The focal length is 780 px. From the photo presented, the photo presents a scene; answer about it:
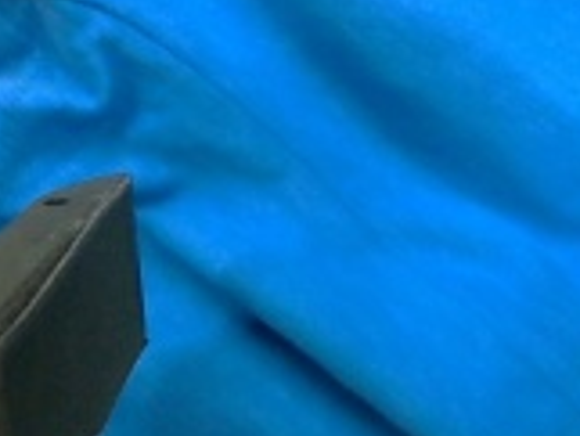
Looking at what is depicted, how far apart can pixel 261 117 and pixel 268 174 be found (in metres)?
0.01

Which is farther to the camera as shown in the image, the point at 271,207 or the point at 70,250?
the point at 271,207

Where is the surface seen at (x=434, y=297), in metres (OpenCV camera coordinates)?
(0.021, 0.011, 0.111)

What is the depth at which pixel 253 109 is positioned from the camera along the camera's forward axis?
133mm

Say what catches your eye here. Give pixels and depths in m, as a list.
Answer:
- blue cloth (459, 55): 0.131 m

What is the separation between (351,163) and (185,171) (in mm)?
28

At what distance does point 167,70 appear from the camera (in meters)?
0.14

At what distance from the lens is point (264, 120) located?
5.22 inches

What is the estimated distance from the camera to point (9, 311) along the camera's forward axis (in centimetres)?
7.0

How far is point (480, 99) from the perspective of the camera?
0.13 meters

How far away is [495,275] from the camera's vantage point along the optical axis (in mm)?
113

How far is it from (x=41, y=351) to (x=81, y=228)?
1.5cm

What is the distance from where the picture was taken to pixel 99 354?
87mm

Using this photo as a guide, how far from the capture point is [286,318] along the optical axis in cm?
10.6

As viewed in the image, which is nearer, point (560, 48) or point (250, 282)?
point (250, 282)

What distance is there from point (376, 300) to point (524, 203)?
32mm

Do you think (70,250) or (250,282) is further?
(250,282)

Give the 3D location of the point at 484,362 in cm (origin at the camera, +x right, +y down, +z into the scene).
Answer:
(2.5, 1.9, 10.1)
